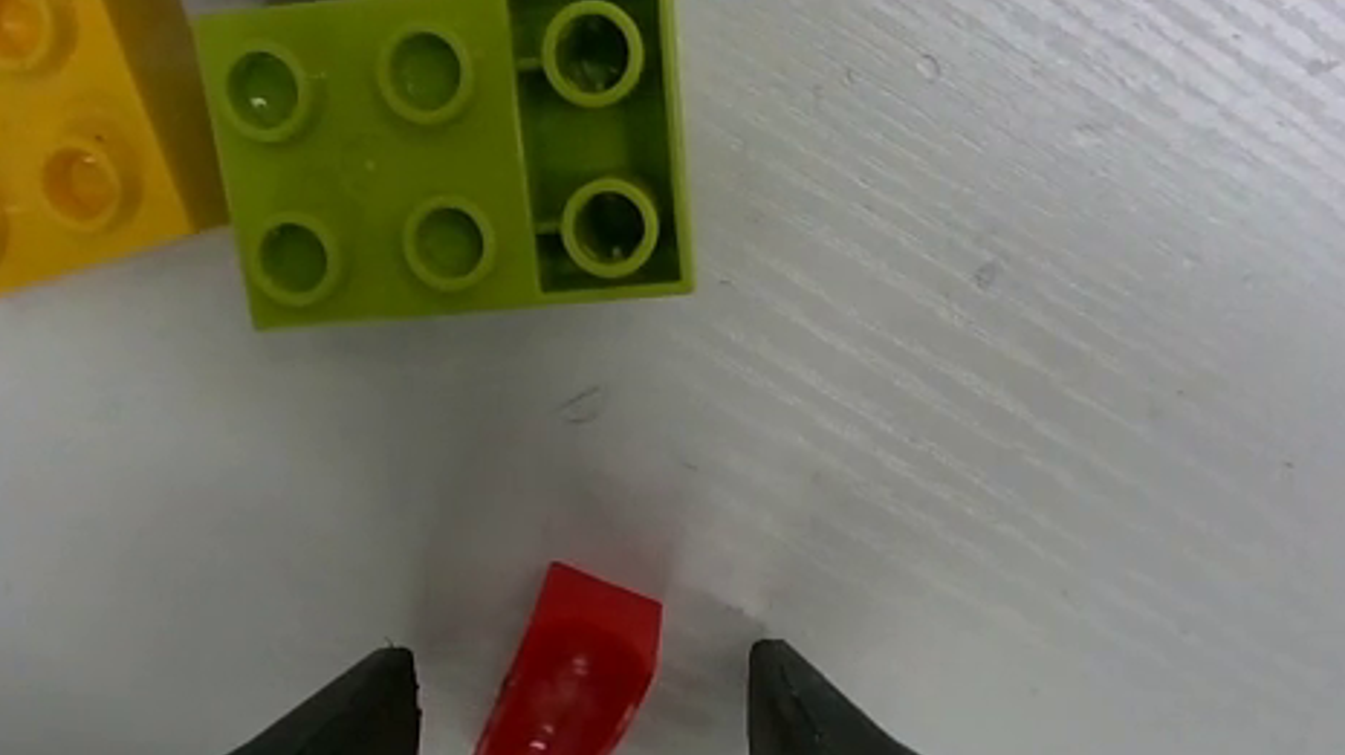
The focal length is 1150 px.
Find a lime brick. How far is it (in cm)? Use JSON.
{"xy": [449, 143], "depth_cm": 11.2}
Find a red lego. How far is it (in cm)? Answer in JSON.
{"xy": [568, 687], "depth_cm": 14.1}
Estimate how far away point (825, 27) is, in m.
0.123
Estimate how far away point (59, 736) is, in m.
0.163
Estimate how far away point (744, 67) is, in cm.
12.5
